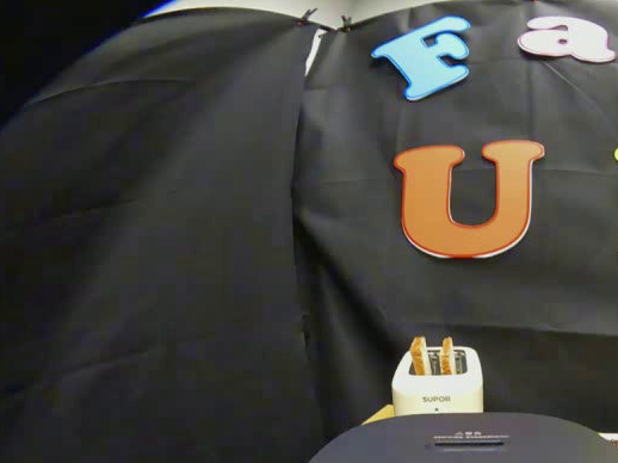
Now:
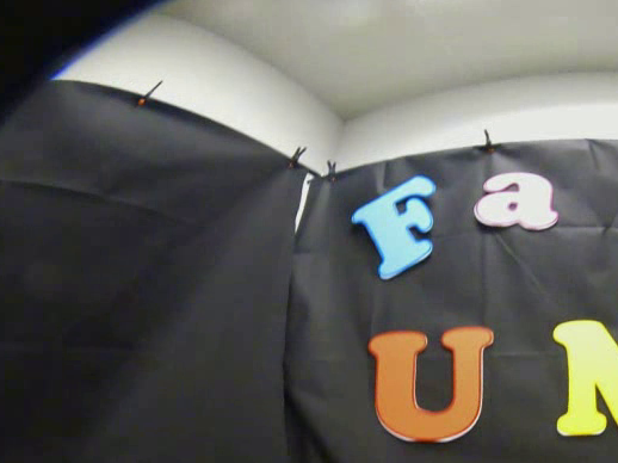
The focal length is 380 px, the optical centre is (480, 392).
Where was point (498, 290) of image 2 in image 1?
[548, 109]
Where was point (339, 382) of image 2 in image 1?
[358, 202]
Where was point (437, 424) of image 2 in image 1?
[476, 238]
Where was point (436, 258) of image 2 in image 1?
[473, 80]
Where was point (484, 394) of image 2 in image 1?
[533, 207]
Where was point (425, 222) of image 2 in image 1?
[459, 51]
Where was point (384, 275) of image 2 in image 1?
[412, 96]
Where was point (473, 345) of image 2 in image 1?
[520, 157]
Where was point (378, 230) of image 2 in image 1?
[404, 61]
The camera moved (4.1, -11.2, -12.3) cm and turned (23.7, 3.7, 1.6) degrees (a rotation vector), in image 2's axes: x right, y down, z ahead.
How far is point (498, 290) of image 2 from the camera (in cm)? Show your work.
Match in image 1: (548, 109)
Lens distortion: too large to triangulate
Depth ≈ 94.8 cm
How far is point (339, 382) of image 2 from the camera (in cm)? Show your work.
Match in image 1: (358, 202)
Lens distortion: too large to triangulate
Depth ≈ 96.3 cm
